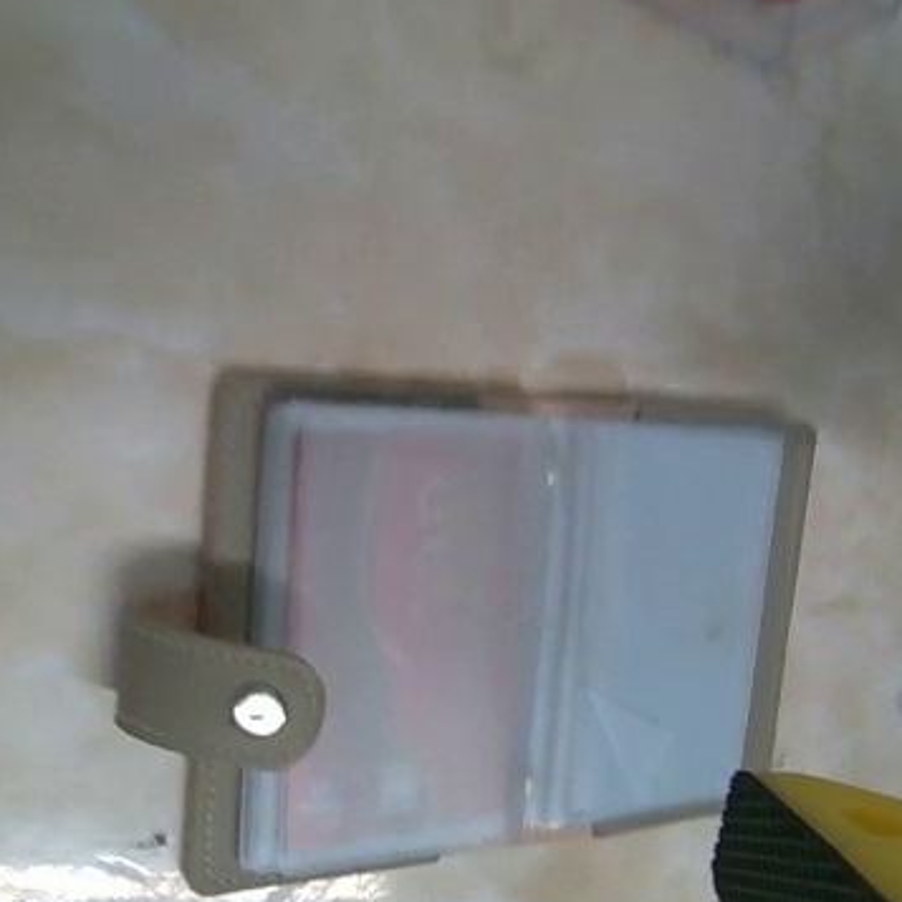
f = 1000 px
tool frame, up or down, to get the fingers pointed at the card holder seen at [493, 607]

down

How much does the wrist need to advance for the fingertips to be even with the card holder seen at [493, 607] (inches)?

around 4.3in

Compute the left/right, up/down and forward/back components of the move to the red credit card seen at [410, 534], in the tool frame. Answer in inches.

right 0.5in; down 1.3in; forward 4.2in

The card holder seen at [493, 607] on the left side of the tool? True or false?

false

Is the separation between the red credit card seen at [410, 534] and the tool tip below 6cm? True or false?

false

